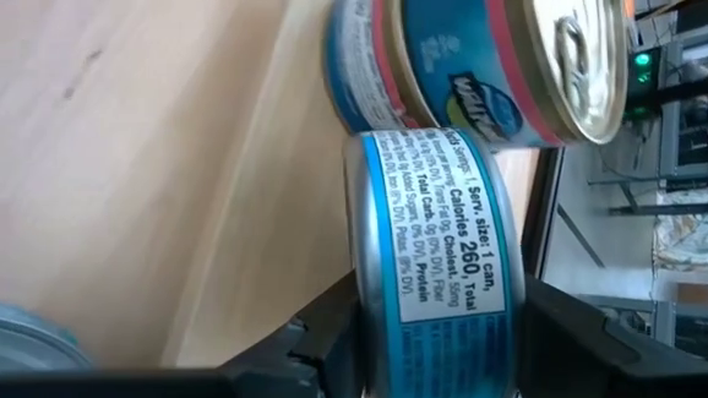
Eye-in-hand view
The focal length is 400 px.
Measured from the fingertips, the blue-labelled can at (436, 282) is 2.7 cm away.
